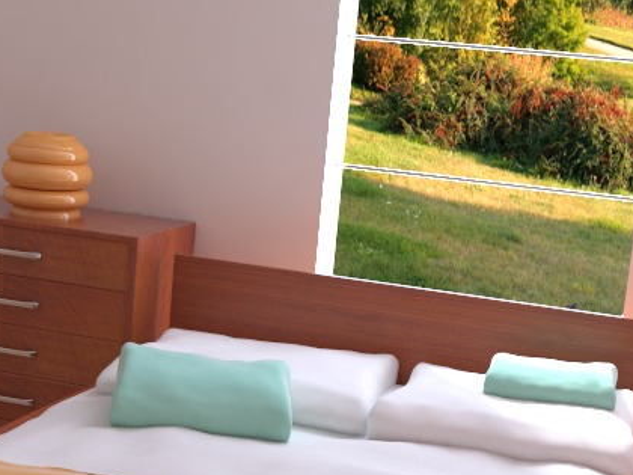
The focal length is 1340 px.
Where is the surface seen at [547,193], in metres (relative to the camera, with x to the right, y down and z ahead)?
(0.99, -0.19, 5.80)

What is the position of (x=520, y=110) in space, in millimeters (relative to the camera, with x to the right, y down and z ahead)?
(873, -538, 5793)

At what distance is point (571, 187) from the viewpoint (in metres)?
5.77

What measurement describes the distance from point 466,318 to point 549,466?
723 mm

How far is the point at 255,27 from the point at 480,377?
1.26m

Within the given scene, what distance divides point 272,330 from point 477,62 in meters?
2.43

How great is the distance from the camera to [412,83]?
19.2 feet

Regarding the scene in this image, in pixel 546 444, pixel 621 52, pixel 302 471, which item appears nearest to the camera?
pixel 302 471

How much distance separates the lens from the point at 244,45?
3.94 meters

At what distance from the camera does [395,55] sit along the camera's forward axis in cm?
585

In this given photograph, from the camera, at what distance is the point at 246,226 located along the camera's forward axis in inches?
158

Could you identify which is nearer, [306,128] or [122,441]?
[122,441]

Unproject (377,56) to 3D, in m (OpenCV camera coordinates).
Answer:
(0.26, -0.78, 5.86)

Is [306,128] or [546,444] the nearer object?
[546,444]

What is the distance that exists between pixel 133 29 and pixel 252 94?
42 cm

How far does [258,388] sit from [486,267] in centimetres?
304

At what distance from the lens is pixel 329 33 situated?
386 cm

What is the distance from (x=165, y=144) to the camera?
13.3 ft

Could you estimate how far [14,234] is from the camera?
149 inches

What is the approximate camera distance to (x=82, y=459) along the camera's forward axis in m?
2.70

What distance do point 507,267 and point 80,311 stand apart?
2612mm

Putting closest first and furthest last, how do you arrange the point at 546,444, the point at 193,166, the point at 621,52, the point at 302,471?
the point at 302,471, the point at 546,444, the point at 193,166, the point at 621,52

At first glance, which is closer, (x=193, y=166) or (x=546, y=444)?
(x=546, y=444)
